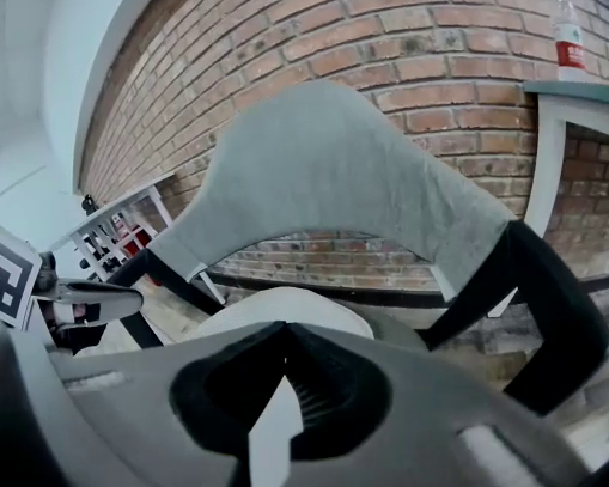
[request] How far does the camera sit from the point at (199, 92)? Roughly is fine.
[reply] approx. 41cm
[request] Report the depth value at the point at (377, 163). Roughly is fine.
[reply] approx. 22cm
[request] Could you estimate how far the point at (221, 296) is from the camera? Roughly is fine.
[reply] approx. 104cm
[request] distance from camera to the point at (320, 272)? Roughly is fine.
[reply] approx. 74cm
[request] does the point at (420, 317) exceed 50cm in distance from the camera
[reply] yes
[request] The point at (410, 299) — depth? Roughly is fine.
[reply] approx. 67cm
[request] Work out how far the point at (330, 268) is from the camera's viewpoint. Roughly is fine.
[reply] approx. 71cm
